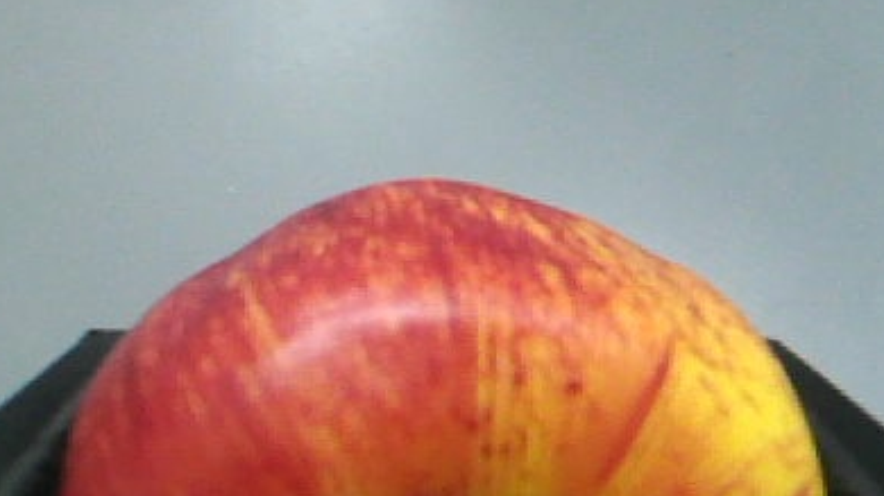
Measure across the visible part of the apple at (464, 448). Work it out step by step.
Physical size ≈ 6.5 cm
Edge pixels: (71, 448), (814, 448)
Size in pixels = 814 − 71 = 743 px
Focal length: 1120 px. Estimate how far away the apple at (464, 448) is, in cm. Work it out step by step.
Depth = focal length × physical size ÷ size in pixels = 1120 × 6.5 ÷ 743 = 9.8 cm
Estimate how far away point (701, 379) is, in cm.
9.6
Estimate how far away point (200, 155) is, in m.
1.376
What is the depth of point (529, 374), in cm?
9.1
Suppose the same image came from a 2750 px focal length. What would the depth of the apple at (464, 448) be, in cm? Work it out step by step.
Depth = focal length × physical size ÷ size in pixels = 2750 × 6.5 ÷ 743 = 24.1 cm
